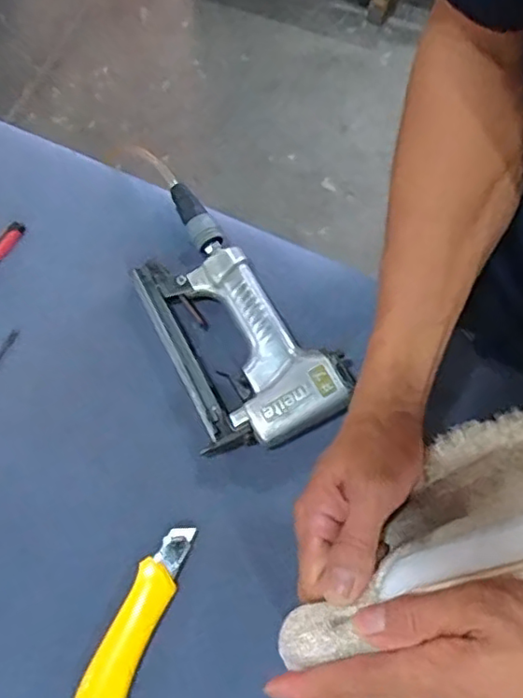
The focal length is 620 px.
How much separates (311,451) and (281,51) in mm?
1253

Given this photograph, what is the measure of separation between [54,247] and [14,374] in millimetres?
124

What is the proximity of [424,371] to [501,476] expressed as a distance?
74mm

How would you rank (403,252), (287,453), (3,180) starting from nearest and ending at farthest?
1. (403,252)
2. (287,453)
3. (3,180)

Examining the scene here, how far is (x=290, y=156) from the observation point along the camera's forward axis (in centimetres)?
141.4

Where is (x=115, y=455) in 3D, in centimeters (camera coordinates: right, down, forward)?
(-12.3, 8.9, 52.2)

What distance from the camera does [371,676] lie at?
1.020 ft

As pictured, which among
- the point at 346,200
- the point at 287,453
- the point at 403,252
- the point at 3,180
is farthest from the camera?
the point at 346,200

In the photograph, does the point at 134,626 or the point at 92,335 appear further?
the point at 92,335

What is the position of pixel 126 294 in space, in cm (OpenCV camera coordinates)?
(-12.3, -4.9, 55.9)

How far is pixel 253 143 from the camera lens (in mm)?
1437

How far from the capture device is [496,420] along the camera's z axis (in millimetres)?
363

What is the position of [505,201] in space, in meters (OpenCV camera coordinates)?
(0.142, -0.086, 0.368)

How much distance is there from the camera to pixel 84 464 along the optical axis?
52.0cm

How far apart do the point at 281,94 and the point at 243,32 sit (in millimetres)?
191

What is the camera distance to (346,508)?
0.345 m

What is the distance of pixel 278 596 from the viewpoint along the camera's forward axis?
1.623 ft

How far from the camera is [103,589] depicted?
0.485m

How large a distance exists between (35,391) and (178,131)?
1042 millimetres

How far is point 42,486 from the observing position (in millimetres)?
514

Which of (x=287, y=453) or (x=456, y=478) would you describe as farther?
(x=287, y=453)

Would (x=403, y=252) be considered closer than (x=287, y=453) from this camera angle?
Yes

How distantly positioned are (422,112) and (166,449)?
0.324m
